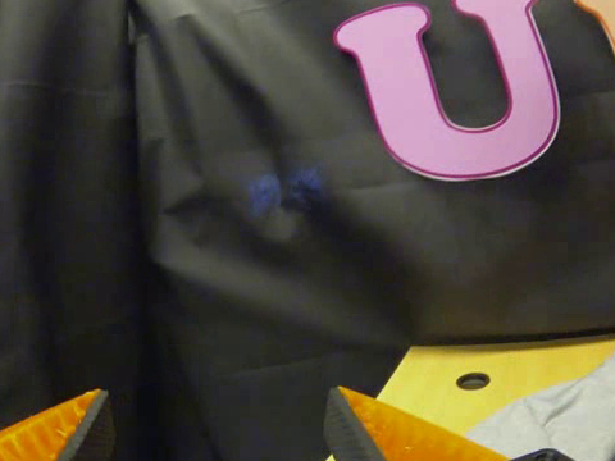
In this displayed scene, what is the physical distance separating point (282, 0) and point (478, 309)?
0.67m

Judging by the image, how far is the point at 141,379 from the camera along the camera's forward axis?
0.60 m

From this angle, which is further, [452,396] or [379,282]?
[379,282]

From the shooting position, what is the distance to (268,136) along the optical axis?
2.136ft

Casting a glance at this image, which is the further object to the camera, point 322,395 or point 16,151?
point 322,395

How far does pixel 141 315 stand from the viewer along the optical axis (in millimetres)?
620

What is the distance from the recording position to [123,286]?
580 millimetres

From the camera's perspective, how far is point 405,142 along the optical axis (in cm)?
59.5

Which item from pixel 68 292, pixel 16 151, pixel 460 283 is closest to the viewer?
pixel 16 151

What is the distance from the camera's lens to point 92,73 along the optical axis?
513 mm

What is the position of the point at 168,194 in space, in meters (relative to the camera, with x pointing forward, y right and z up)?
(0.665, -0.235, 0.071)

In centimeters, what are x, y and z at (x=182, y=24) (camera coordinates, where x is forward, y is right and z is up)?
(62.0, -20.5, 41.8)

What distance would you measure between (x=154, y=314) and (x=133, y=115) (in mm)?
402

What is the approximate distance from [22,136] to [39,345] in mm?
304

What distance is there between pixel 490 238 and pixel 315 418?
48.3cm

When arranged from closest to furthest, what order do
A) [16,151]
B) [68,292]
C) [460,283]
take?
1. [16,151]
2. [68,292]
3. [460,283]

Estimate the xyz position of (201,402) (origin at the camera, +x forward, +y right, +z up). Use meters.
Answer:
(0.712, -0.188, -0.382)

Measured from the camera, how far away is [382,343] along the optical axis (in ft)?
2.36

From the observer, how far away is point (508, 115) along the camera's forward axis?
0.52 m

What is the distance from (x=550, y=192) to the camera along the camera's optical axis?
0.53 metres

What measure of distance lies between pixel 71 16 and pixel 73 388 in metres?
0.64

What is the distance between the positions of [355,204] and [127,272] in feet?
1.24

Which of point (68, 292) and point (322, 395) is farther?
point (322, 395)
